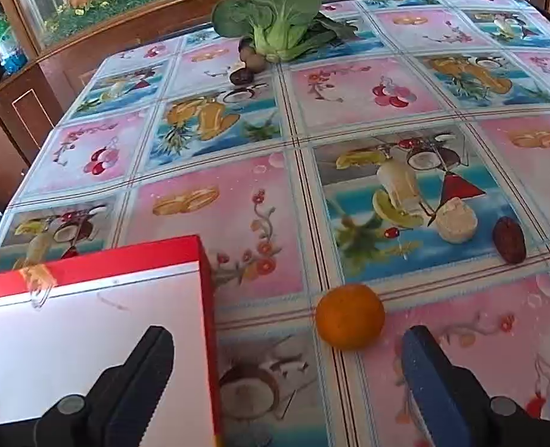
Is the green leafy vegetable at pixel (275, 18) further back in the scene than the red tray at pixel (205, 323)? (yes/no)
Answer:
yes
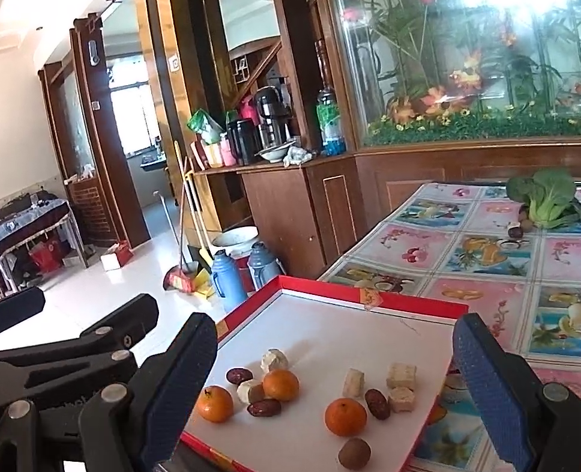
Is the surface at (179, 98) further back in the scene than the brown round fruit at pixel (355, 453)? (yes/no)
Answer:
yes
